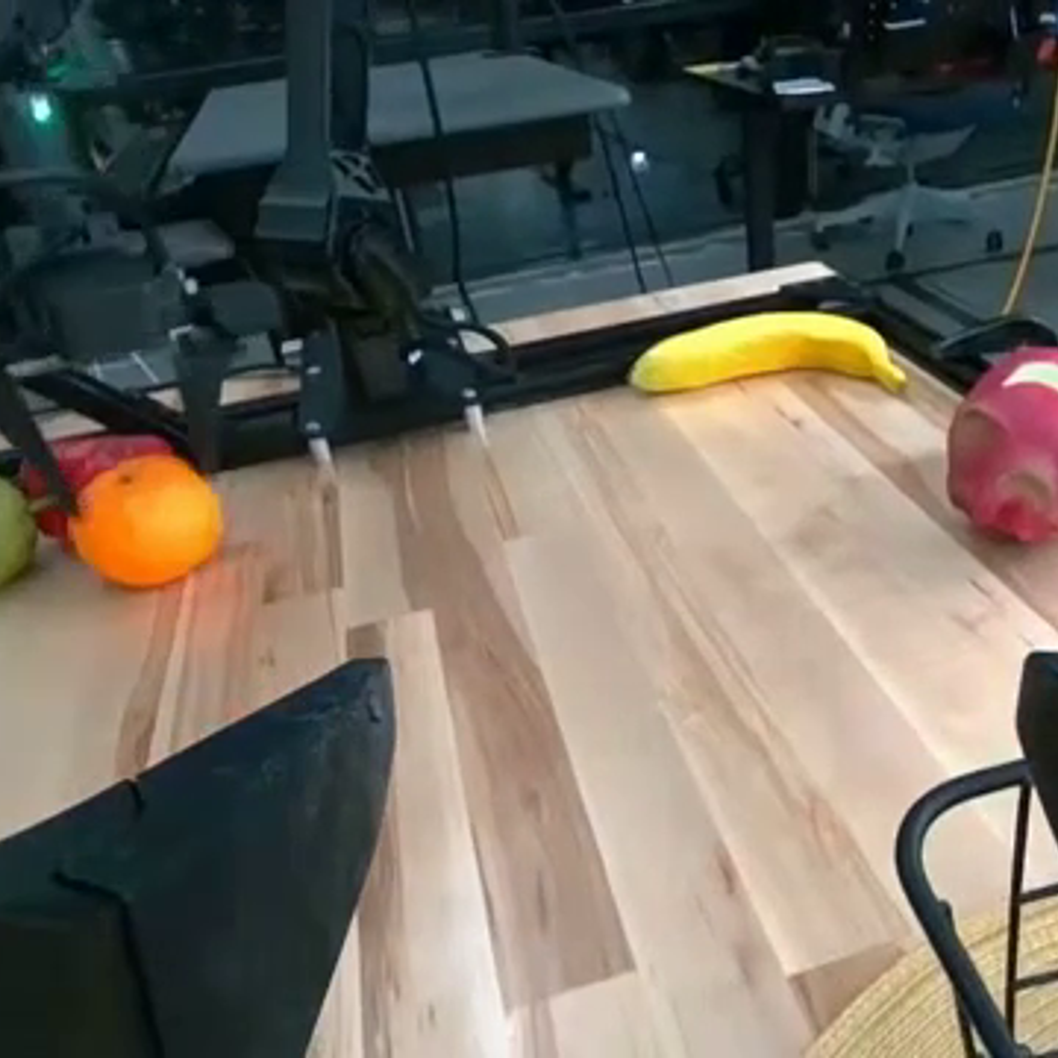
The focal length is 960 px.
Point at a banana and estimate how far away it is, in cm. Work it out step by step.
Location: (759, 342)
Endpoints: (644, 353), (888, 350)
Apparent span = sqrt((888 - 644)^2 + (353 - 350)^2) = 244 px
True span: about 16.7 cm
Distance from the camera = focal length * true span / apparent span = 960 * 16.7 / 244 = 65.7 cm
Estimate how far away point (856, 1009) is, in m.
0.286
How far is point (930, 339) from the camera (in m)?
0.671
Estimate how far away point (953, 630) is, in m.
0.429
